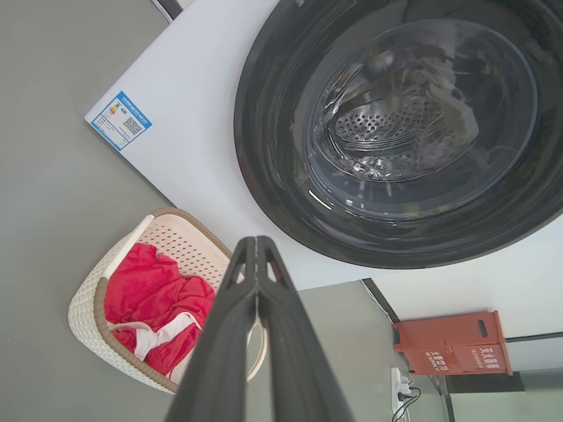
Query: does the surface at (x=327, y=159) sit further than 40 in away from the lens
Yes or no?
Result: No.
Query: Depth of the surface at (x=351, y=64) from the viewer? Give it in inches. Answer in a sentence.
Result: The distance between the lens and the surface at (x=351, y=64) is 14.4 in.
Query: Work out how far the surface at (x=41, y=398) is from the camera's viewpoint. Give it in inches. Answer in a sentence.
Result: Measured from the camera, the surface at (x=41, y=398) is 13.8 in away.
Query: Find the depth of the surface at (x=399, y=228). Give it in inches. Answer in a sentence.
Result: As far as I can tell, the surface at (x=399, y=228) is 19.9 in from the camera.
Query: Is the camera closer to the surface at (x=136, y=219) than to the surface at (x=375, y=82)? Yes or no?
Result: No.
Query: Distance of the surface at (x=104, y=110) from the lens? Give it in inches. Answer in a sentence.
Result: The surface at (x=104, y=110) lies at roughly 18.2 in from the camera.
Query: The surface at (x=351, y=64) to the surface at (x=375, y=82), how far? Give it in inches. Answer in a sentence.
Result: The surface at (x=351, y=64) and the surface at (x=375, y=82) are 2.0 in apart.
